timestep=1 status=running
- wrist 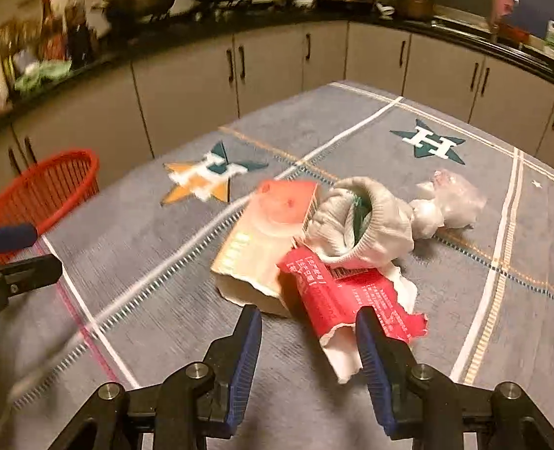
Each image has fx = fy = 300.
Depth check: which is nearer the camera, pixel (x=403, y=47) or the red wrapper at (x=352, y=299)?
The red wrapper at (x=352, y=299)

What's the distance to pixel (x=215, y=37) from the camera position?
875mm

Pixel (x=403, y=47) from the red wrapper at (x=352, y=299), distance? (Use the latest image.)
1482mm

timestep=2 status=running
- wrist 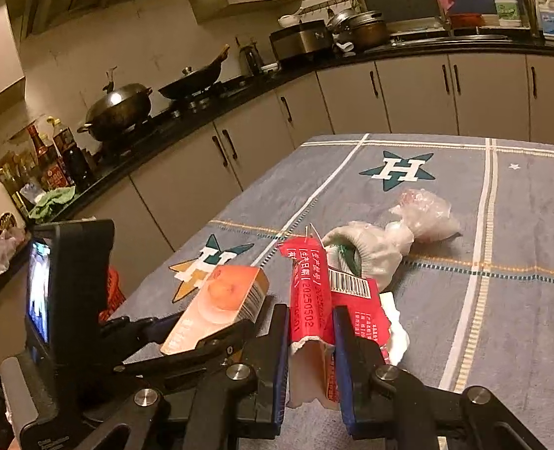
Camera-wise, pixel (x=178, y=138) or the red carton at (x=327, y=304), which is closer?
The red carton at (x=327, y=304)

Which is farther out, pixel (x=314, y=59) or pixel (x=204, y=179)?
Pixel (x=314, y=59)

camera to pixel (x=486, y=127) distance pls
1095mm

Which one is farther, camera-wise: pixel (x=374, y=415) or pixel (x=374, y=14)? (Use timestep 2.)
Pixel (x=374, y=14)

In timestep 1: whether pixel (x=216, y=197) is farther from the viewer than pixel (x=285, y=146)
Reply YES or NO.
NO

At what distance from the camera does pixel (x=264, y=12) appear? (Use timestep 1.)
1151mm

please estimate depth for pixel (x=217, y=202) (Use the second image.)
1166mm

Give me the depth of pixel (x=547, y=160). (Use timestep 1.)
928mm

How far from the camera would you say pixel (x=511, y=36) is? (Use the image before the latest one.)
1044mm

